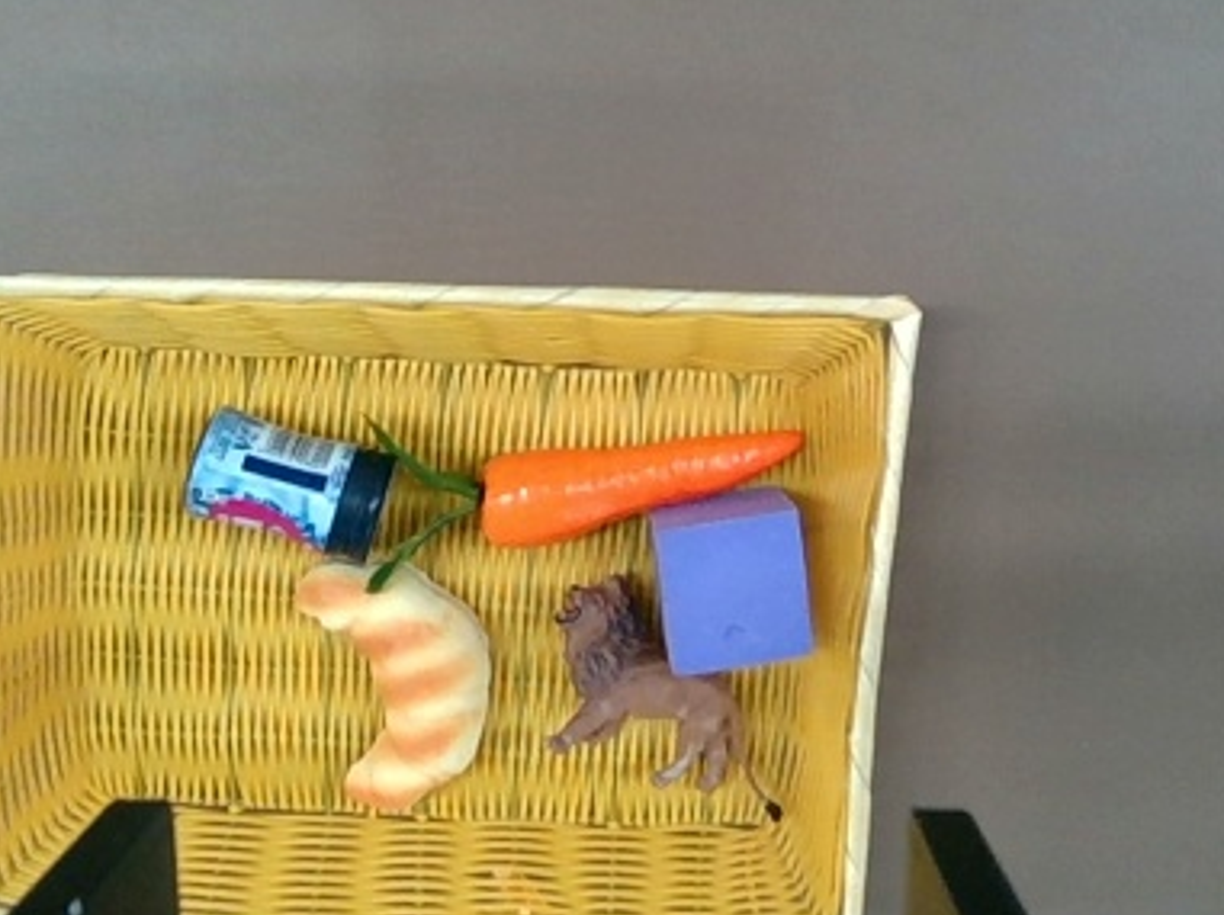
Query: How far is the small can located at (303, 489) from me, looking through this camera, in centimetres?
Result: 51.0
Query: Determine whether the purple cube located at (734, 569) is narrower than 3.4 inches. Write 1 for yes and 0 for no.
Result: 1
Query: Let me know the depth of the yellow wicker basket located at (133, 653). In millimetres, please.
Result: 569
